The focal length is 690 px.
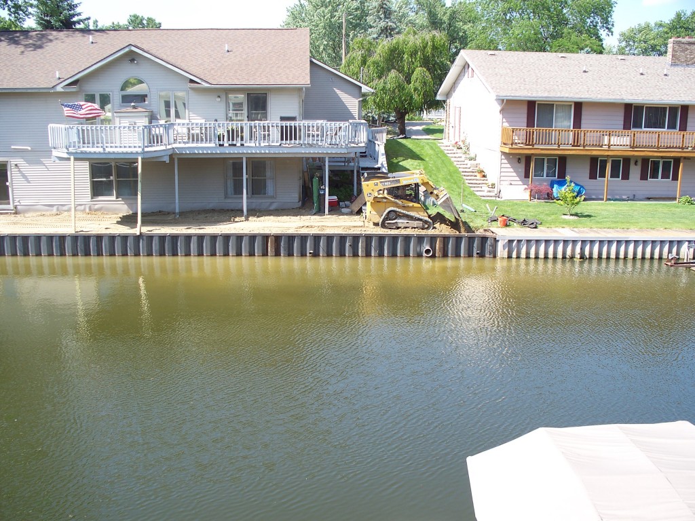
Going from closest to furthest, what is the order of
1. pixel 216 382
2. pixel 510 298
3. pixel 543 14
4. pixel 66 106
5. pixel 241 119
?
1. pixel 216 382
2. pixel 510 298
3. pixel 66 106
4. pixel 241 119
5. pixel 543 14

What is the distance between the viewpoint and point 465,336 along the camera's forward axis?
1691 cm

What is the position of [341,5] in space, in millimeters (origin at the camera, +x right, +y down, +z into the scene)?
(-599, -23678, 64562)

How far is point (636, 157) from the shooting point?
1271 inches

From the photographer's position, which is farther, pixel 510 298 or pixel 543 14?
pixel 543 14

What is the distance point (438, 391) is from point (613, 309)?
8093 millimetres

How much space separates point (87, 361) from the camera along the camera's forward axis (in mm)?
15141

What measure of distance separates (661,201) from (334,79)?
16177 mm

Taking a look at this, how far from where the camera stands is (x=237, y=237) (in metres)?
25.2

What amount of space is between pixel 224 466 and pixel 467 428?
4.28 metres

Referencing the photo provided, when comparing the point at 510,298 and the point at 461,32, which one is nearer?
the point at 510,298

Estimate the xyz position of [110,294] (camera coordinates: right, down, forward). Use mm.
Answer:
(-6971, 987, 20422)

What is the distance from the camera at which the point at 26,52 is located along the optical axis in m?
30.3

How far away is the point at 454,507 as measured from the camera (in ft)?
32.9

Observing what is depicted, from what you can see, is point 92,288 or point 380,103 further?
point 380,103

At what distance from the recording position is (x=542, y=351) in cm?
1600

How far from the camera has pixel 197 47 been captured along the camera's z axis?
30.8m

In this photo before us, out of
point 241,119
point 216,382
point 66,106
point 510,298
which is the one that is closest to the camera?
point 216,382

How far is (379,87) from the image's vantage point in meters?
39.5

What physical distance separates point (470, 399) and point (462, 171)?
21866 mm

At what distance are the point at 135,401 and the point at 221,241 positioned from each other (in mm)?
12575

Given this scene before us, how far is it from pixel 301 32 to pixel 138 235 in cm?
1289

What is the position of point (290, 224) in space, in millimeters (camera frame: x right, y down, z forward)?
(-2218, -1378, 26875)
